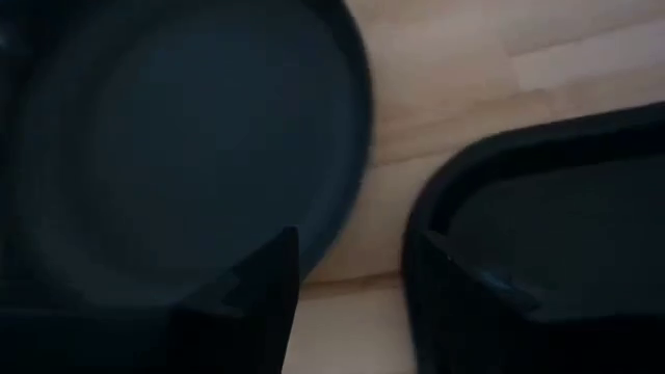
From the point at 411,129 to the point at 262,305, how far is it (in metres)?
0.153

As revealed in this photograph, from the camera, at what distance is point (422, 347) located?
0.508 ft

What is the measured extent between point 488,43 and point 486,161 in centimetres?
7.8

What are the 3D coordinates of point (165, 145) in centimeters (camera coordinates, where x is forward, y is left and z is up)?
(21.6, 10.9, 2.9)

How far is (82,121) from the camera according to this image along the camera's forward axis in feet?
0.749

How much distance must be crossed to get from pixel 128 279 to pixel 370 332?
144mm

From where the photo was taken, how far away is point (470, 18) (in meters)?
0.199

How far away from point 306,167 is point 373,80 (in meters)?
0.067

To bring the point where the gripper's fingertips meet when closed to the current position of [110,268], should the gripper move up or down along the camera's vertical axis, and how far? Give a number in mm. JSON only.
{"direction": "down", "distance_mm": 28}

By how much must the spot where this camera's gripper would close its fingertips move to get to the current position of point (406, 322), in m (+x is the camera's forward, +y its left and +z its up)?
(0.068, -0.028, -0.051)

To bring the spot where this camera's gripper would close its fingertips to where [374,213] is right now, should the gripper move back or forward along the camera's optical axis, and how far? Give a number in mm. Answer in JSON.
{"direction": "forward", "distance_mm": 80}

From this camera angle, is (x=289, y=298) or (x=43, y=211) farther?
(x=43, y=211)

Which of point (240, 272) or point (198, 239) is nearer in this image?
point (240, 272)

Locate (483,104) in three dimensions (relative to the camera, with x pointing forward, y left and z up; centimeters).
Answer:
(18.9, -8.4, 4.9)

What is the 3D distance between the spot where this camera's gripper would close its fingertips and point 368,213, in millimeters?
81

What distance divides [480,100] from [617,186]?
81 mm

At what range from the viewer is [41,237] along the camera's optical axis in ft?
0.683

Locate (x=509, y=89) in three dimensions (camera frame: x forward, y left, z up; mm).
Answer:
(188, -98, 57)

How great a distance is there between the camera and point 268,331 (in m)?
0.069

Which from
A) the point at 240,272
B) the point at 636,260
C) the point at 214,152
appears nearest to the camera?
the point at 240,272

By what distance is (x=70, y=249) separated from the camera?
207 millimetres

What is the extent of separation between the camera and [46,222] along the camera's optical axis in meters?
0.212

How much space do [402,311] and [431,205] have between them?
61 mm

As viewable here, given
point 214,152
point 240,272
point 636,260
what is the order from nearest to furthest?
point 240,272 → point 636,260 → point 214,152

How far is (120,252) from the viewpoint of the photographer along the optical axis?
204 mm

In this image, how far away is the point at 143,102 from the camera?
0.224 meters

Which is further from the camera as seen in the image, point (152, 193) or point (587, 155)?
point (152, 193)
